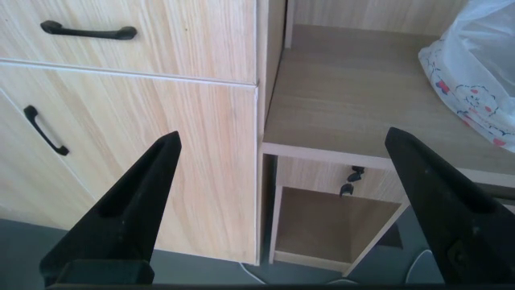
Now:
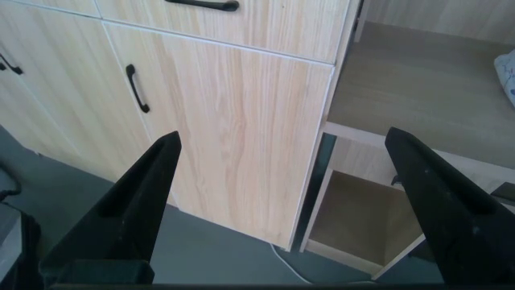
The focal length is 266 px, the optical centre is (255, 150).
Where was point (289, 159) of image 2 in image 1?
[234, 183]
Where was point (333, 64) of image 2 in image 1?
[255, 84]
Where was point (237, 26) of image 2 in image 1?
[141, 55]
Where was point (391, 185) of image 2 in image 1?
[341, 194]
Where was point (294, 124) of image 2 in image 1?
[231, 148]
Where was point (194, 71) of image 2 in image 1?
[106, 106]
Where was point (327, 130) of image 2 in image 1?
[266, 150]
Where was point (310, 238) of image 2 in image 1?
[276, 249]
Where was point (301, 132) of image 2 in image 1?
[240, 156]
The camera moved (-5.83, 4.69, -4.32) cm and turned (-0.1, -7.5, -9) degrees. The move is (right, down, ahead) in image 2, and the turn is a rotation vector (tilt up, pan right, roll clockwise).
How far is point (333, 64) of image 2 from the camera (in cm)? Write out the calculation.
Same point in image 1: (255, 84)
Lens distortion: small
Without the rotation = (255, 84) rotated by (0.1, 7.5, 9) degrees = (300, 86)
Shift in x = 300 − 333 = -33 px
Pixels from centre = 300 − 255 = 45 px
Depth = (focal length × move right − pixels from centre × move ahead) / shift = (266 × (-5.83) − 45 × (-4.32)) / (-33) = (-1550.78 − (-194.4)) / (-33) = -1356.38 / (-33) = 41.1 cm
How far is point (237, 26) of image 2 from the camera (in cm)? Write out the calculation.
Same point in image 1: (141, 55)
Lens distortion: small
Without the rotation = (141, 55) rotated by (0.1, 7.5, 9) degrees = (195, 45)
Shift in x = 195 − 237 = -42 px
Pixels from centre = 195 − 255 = -60 px
Depth = (focal length × move right − pixels from centre × move ahead) / shift = (266 × (-5.83) − (-60) × (-4.32)) / (-42) = (-1550.78 − 259.2) / (-42) = -1809.98 / (-42) = 43.1 cm
